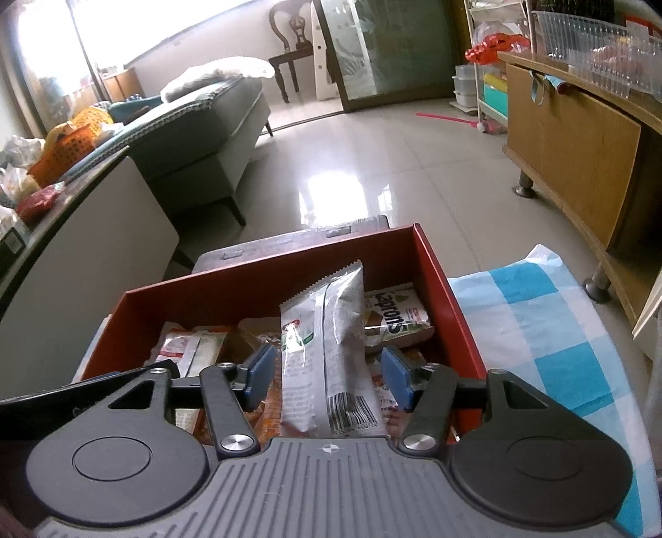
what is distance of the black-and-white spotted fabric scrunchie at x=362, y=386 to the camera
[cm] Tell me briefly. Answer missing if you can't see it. missing
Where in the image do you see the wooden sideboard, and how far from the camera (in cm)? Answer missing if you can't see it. x=579, y=148, 36.5 cm
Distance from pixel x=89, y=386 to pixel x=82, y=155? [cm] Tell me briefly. That's roughly 111.9 cm.
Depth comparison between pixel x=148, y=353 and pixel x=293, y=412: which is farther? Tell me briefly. My answer is pixel x=148, y=353.
